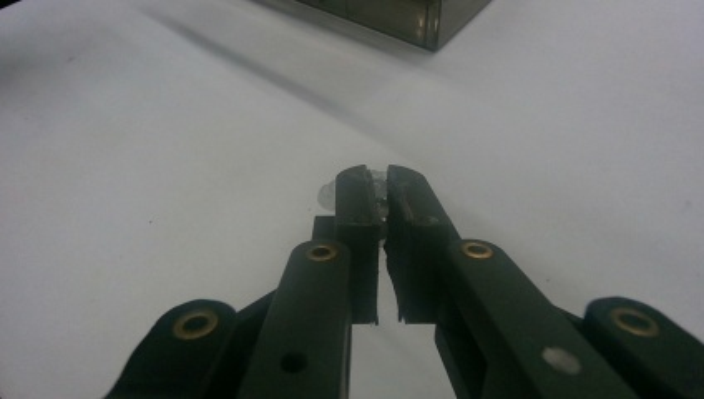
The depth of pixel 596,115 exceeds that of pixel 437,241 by 13.1 cm.
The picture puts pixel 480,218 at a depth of 17.9 cm.
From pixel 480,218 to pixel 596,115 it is 10.3 cm.
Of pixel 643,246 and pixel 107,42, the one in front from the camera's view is pixel 643,246.
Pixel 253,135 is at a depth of 22.6 cm.
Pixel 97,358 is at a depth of 15.8 cm.
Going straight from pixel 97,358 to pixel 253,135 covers 13.9 cm.
